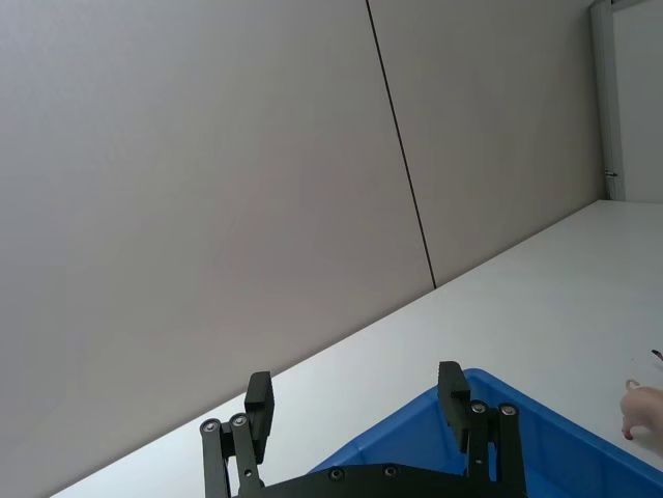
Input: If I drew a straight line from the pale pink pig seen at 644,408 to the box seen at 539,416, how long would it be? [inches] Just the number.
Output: 3.2
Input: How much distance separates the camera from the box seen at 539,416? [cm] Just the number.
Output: 28.7
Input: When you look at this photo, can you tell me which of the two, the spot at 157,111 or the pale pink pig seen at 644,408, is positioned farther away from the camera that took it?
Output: spot at 157,111
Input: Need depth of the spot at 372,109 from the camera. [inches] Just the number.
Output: 22.0
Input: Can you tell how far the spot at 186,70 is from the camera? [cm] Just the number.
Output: 45.4
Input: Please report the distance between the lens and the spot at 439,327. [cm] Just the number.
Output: 54.8
